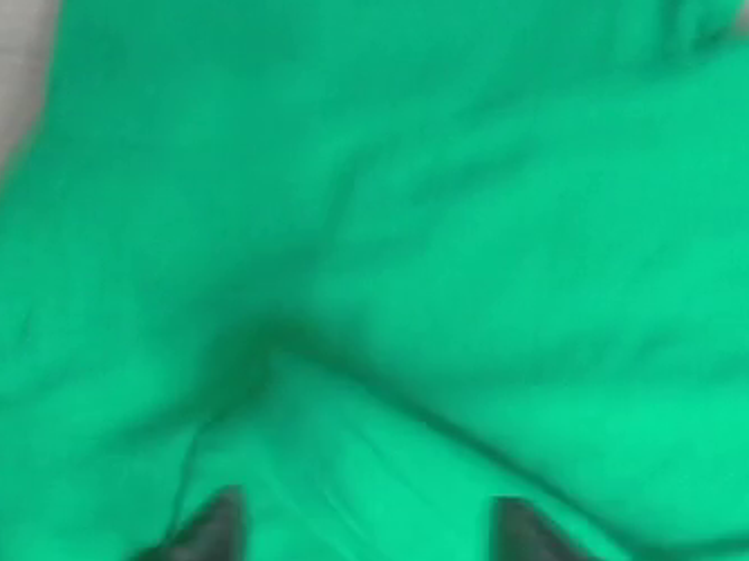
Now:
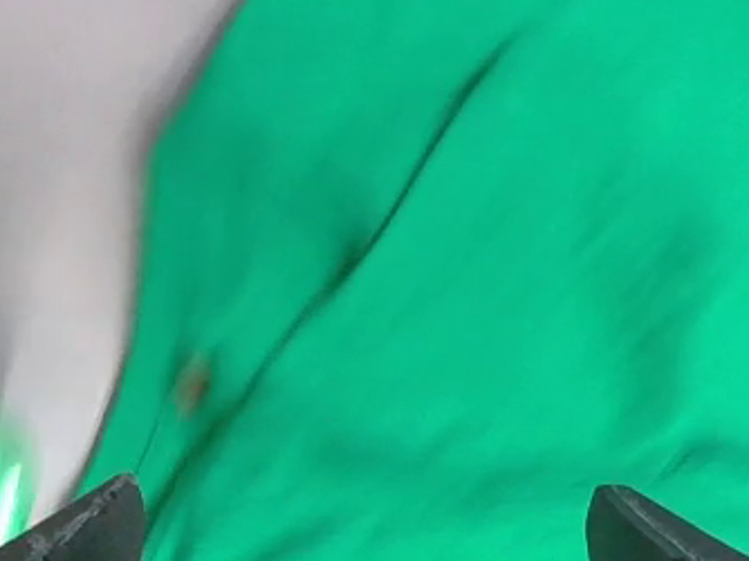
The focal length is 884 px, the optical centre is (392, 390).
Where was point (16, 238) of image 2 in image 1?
out of view
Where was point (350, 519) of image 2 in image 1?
out of view
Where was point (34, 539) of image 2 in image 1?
on the gripper
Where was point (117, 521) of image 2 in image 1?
on the gripper
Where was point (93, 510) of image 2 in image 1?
on the gripper
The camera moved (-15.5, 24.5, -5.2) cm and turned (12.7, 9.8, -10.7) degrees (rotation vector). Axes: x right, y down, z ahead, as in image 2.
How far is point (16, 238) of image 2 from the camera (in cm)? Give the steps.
Match in image 1: out of view, so can't triangulate
Estimated depth ≈ 25.3 cm
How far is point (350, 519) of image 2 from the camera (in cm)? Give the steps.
Match in image 1: out of view, so can't triangulate
Estimated depth ≈ 32.0 cm
